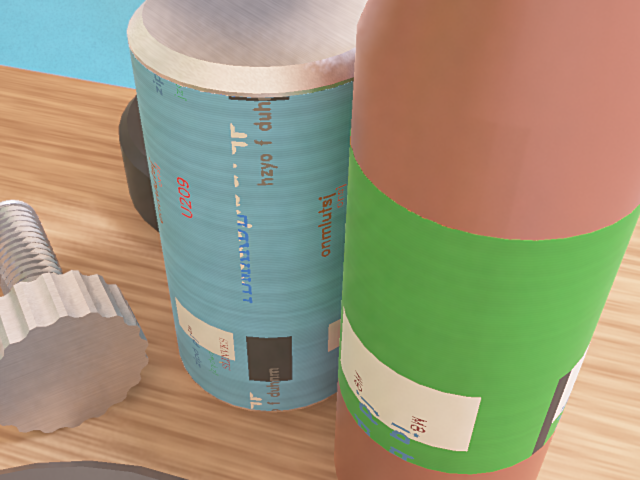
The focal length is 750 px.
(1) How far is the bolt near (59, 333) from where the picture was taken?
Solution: approximately 20.8 cm
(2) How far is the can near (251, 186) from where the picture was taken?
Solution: approximately 17.6 cm
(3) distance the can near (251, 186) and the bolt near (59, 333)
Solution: approximately 7.5 cm
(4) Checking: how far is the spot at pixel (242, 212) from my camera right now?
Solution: approximately 18.2 cm
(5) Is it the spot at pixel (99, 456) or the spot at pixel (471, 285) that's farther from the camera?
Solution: the spot at pixel (99, 456)
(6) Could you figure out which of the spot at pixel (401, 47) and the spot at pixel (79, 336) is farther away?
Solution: the spot at pixel (79, 336)
